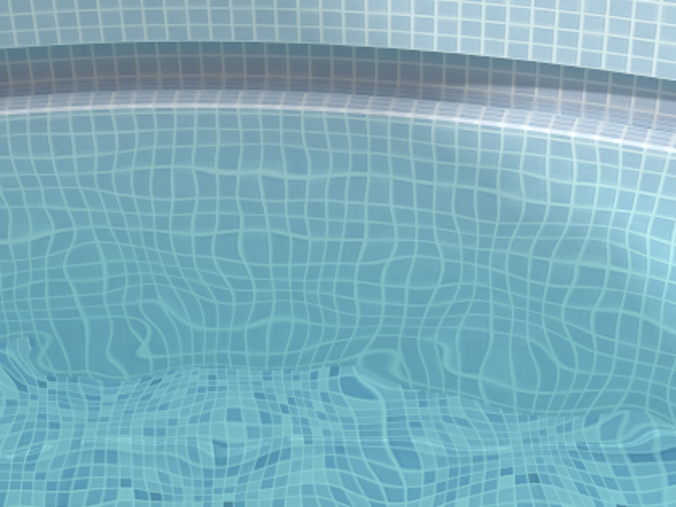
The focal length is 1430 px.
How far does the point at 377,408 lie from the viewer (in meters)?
1.85

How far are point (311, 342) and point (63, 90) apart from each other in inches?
32.3

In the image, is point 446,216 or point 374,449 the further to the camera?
point 446,216

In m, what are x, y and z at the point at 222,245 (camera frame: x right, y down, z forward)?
(-0.17, -0.01, 2.13)

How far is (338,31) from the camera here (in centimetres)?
232

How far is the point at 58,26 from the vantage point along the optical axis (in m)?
2.34

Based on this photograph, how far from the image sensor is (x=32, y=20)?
2.33 meters

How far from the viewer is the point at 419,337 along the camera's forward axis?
6.42 ft

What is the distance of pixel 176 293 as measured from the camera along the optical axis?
2.04 metres

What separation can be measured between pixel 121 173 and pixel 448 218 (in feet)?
1.75

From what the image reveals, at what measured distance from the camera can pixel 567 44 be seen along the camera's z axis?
88.3 inches

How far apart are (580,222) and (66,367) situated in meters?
0.79

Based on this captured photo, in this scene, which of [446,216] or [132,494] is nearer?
[132,494]

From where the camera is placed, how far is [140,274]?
2.08 m

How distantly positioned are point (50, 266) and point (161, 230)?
0.18 meters

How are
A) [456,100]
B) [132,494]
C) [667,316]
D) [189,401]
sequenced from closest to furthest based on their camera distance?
[132,494] → [189,401] → [667,316] → [456,100]

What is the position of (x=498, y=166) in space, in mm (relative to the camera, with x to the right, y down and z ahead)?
(252, -139, 2281)

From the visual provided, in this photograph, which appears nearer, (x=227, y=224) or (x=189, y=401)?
(x=189, y=401)

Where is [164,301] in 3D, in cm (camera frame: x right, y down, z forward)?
(-25, 7, 202)

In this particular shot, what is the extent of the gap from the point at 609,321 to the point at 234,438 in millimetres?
543

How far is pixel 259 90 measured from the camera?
2.48m

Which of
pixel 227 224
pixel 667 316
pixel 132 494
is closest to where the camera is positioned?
pixel 132 494

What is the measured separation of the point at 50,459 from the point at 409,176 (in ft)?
2.54
